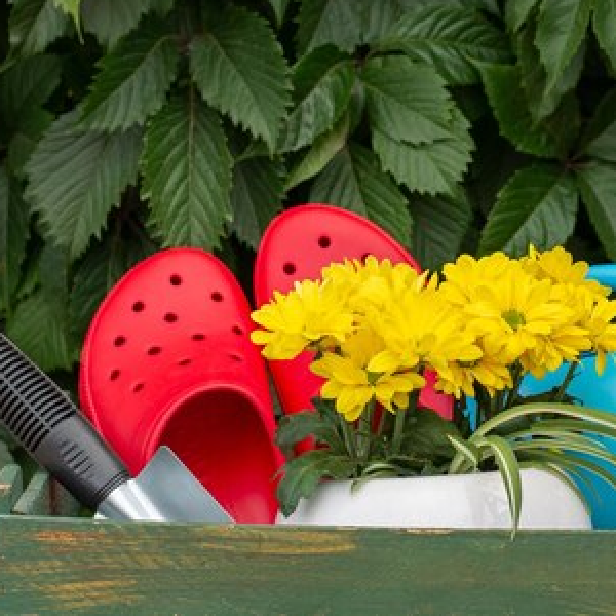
> Give me the longest visible dimension of the white flower pot near (x=442, y=502). Use m. Use a full sentence.
At its longest, the white flower pot near (x=442, y=502) measures roughly 0.17m.
